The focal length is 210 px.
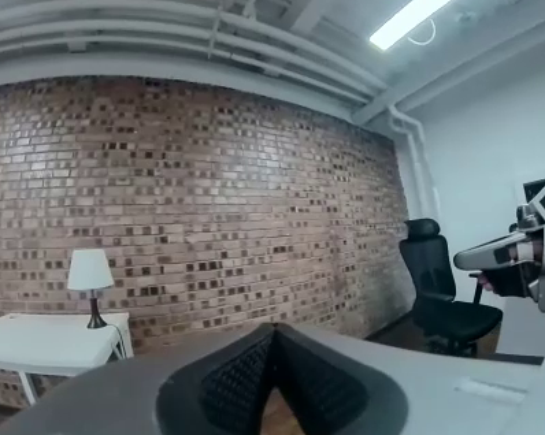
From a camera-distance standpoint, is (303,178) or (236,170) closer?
(236,170)

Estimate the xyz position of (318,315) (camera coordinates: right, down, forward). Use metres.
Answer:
(0.375, 0.801, 1.560)

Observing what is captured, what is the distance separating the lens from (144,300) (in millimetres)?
1047

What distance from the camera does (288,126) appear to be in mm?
1763

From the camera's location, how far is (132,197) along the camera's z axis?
1115 millimetres

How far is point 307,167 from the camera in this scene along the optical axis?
5.810ft

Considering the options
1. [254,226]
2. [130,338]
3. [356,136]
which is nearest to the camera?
[130,338]

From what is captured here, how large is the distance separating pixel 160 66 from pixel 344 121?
1917 millimetres

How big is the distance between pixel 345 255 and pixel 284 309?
768mm

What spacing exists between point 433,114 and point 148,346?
11.665ft

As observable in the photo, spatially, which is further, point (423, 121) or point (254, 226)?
point (423, 121)

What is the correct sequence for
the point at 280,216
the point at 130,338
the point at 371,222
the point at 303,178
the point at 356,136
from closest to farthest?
the point at 130,338 → the point at 280,216 → the point at 303,178 → the point at 371,222 → the point at 356,136

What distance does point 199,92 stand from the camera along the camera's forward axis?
1.430 metres

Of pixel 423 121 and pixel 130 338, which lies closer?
pixel 130 338

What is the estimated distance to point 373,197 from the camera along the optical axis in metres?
2.141

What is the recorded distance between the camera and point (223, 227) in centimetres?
134.9

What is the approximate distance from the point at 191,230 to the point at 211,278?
333 millimetres

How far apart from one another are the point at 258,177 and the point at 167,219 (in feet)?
2.338

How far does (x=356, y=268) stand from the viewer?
6.033 feet

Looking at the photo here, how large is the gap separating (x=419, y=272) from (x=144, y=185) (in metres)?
2.027

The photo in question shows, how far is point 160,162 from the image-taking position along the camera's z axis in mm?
1227

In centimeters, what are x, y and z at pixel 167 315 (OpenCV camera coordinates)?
(-63.1, 58.9, 108.8)

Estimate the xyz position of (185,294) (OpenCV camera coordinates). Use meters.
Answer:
(-0.535, 0.475, 1.162)
